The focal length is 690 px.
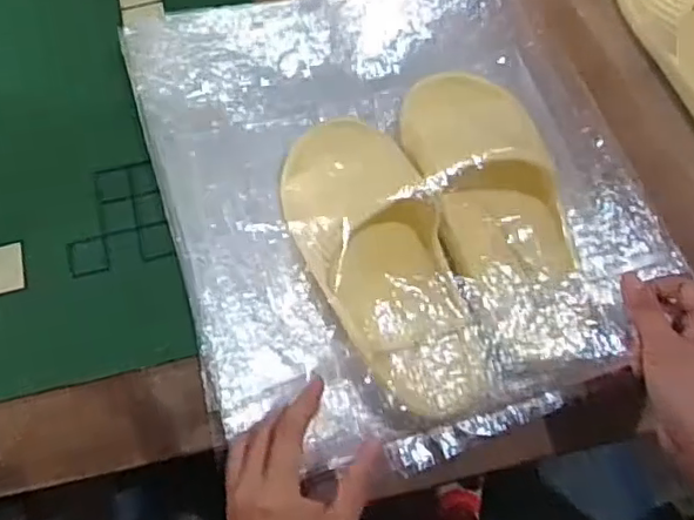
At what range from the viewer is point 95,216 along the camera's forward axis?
0.56m

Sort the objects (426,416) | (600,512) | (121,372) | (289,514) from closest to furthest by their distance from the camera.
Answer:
(289,514), (426,416), (121,372), (600,512)

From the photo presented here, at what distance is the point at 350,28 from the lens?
60.0cm

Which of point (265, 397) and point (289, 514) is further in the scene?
point (265, 397)

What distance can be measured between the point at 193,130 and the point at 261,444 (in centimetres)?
26.5

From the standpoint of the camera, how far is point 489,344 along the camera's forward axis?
496 millimetres

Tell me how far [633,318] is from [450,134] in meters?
0.18

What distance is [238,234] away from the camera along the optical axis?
1.756ft

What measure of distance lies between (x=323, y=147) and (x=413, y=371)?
192mm

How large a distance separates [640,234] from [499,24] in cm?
21.7

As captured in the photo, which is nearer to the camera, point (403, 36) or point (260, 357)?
point (260, 357)

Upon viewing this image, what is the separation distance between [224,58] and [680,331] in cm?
40.6

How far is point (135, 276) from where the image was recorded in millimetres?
550

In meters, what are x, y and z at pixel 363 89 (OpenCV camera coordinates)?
(0.014, -0.150, 0.597)

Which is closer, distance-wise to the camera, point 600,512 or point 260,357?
point 260,357

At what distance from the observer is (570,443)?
1.746 ft

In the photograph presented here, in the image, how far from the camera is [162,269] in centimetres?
55.1

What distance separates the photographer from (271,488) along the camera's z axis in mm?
415

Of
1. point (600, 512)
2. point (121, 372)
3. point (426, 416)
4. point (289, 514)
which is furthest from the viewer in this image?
point (600, 512)

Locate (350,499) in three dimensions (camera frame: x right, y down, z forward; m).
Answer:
(0.002, 0.141, 0.424)

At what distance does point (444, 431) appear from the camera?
20.77 inches

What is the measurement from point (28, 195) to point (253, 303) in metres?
0.21

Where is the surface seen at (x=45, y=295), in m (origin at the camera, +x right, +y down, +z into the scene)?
(-0.239, 0.027, 0.547)
